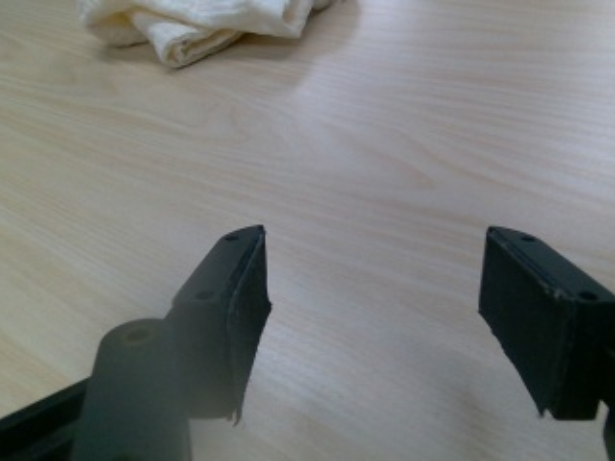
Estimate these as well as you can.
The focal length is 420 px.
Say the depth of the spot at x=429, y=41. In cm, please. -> The depth is 24.7 centimeters.
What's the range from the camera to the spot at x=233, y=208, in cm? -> About 18.4 centimeters from the camera.
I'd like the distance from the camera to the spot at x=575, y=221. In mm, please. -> The spot at x=575, y=221 sits about 152 millimeters away.
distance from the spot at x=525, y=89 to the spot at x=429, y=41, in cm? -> They're about 7.0 centimeters apart.
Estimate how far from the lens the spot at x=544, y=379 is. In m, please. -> Roughly 0.069 meters.
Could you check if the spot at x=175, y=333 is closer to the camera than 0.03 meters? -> no
